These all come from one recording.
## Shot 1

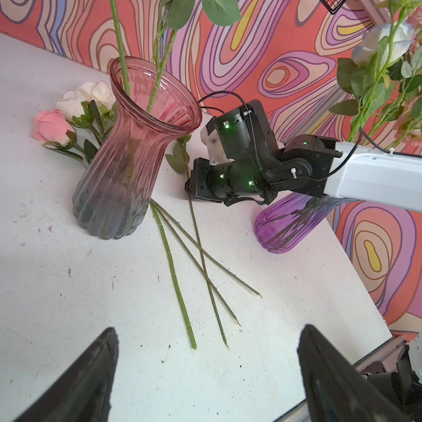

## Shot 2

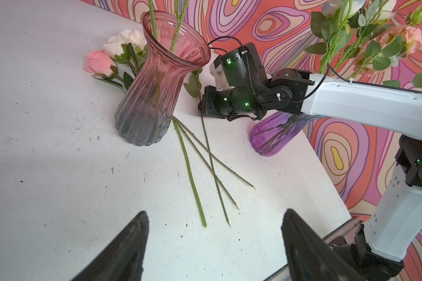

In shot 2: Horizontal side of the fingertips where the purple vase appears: right
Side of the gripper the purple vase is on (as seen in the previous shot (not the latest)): right
